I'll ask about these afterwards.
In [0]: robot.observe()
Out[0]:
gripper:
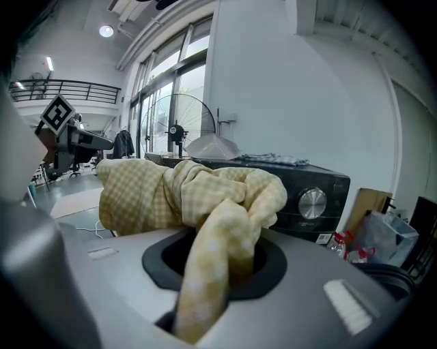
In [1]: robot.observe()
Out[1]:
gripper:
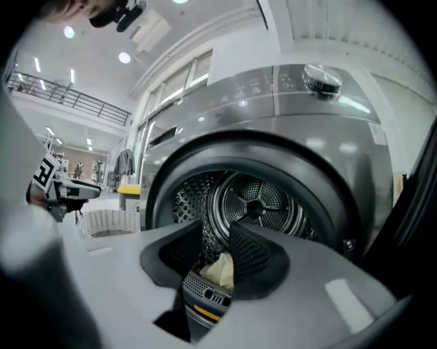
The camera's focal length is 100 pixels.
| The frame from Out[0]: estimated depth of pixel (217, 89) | 38.3 inches. |
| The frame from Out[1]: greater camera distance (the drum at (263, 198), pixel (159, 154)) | The drum at (263, 198). |
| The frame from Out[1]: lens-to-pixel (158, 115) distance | 102.8 inches. |
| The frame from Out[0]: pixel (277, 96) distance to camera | 28.7 inches. |
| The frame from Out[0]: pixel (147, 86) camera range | 79.8 inches. |
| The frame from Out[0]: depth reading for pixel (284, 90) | 26.8 inches. |
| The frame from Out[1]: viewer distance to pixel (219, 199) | 24.5 inches. |
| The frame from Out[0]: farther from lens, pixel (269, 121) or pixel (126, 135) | Pixel (126, 135). |
